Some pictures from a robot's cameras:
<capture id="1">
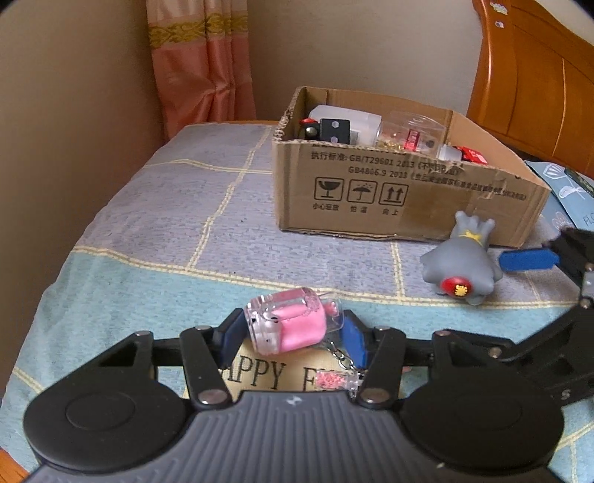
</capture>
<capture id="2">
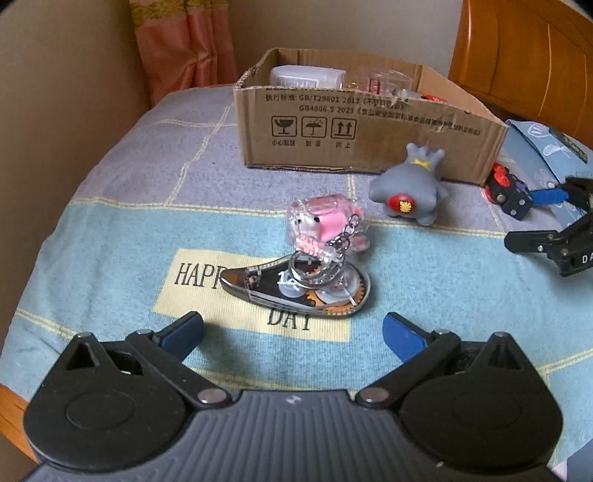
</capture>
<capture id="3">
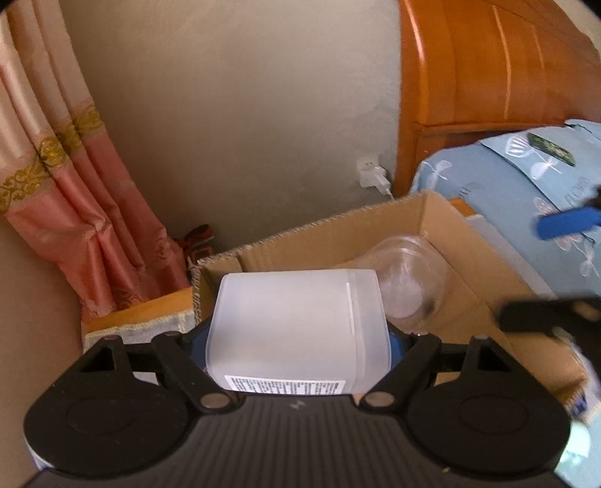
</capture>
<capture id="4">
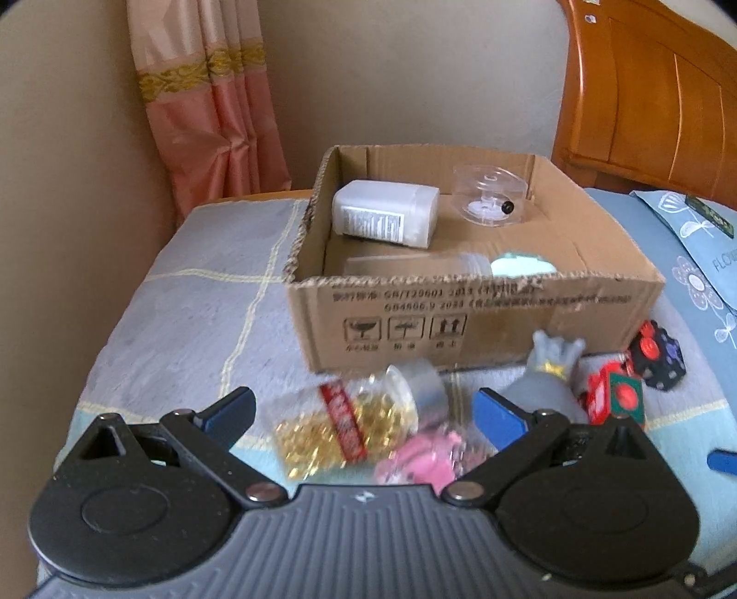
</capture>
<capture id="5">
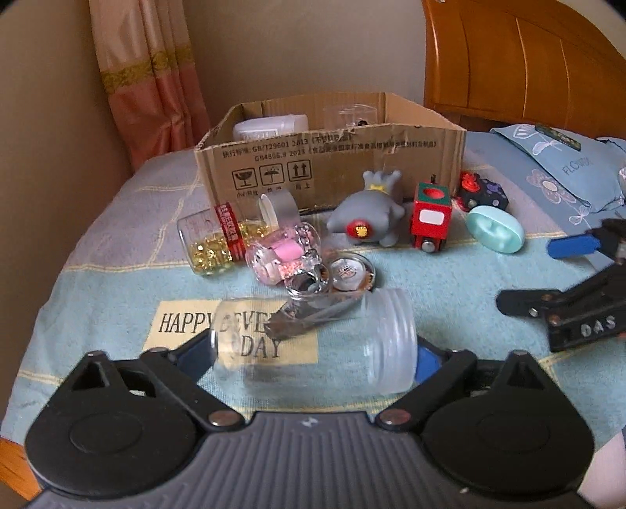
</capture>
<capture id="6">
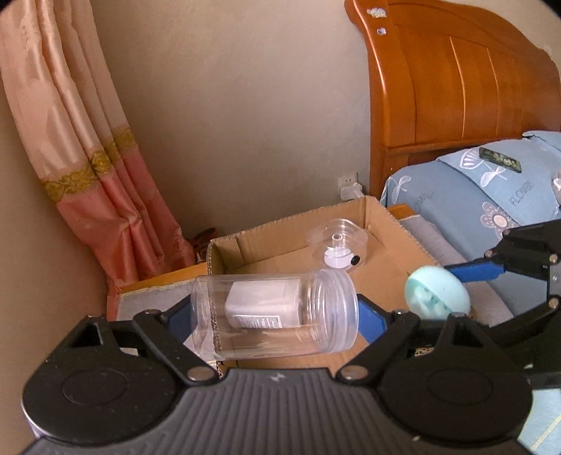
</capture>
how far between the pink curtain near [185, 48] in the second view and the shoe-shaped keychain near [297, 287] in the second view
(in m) 0.647 metres
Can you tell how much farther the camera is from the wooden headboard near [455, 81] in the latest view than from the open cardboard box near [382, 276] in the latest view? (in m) 0.290 metres
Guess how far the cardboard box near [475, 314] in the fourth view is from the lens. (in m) 0.186 metres
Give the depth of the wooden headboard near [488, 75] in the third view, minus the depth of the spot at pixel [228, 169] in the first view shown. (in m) 0.227 metres
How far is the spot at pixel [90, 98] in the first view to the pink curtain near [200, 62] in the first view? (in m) 0.252 metres
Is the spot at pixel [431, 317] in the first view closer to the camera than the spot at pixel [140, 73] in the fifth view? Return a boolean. true
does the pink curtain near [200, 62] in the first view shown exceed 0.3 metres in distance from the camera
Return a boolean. true
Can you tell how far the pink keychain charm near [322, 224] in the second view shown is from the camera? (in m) 0.172 metres
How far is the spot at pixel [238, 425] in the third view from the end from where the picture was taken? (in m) 0.118 metres
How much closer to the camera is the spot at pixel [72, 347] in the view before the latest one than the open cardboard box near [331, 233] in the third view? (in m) 0.094 metres
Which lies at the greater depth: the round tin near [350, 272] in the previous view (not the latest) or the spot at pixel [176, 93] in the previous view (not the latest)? the spot at pixel [176, 93] in the previous view (not the latest)
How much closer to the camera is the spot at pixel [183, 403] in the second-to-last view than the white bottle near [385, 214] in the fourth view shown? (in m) 0.206 metres
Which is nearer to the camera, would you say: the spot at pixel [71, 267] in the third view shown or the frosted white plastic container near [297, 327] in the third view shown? the frosted white plastic container near [297, 327] in the third view shown
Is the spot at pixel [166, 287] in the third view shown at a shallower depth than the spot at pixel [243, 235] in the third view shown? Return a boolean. true
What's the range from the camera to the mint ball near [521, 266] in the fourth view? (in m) 0.242 metres
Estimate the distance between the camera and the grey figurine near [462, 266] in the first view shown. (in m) 0.155 metres
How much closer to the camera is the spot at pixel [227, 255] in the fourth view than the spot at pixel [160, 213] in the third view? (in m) 0.439 metres
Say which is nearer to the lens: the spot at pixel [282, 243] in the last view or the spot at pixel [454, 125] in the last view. the spot at pixel [282, 243] in the last view
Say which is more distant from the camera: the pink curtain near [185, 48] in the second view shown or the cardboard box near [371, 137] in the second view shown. the pink curtain
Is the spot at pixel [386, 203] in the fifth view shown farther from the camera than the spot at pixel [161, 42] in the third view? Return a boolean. false
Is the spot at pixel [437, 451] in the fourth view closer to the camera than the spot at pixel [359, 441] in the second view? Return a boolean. false
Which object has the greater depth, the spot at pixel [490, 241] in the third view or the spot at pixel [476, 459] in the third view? the spot at pixel [490, 241] in the third view
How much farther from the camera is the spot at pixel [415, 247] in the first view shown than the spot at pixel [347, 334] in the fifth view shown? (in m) 0.097 metres
